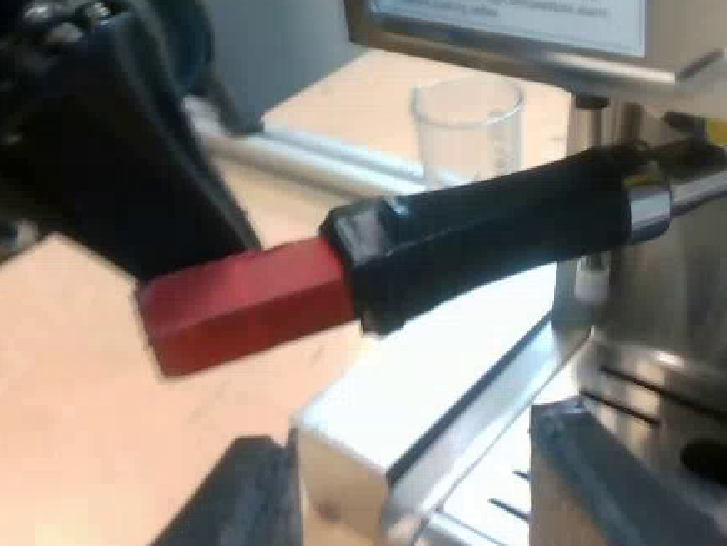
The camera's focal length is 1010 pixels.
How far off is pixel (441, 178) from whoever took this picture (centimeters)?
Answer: 48.1 centimeters
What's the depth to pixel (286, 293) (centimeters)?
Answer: 24.0 centimeters
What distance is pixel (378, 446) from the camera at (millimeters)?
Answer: 384 millimeters
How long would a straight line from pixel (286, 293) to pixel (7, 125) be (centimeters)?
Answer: 7.1 centimeters
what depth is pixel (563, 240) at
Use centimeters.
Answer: 26.7 centimeters
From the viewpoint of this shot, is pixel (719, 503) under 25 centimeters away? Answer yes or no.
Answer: No
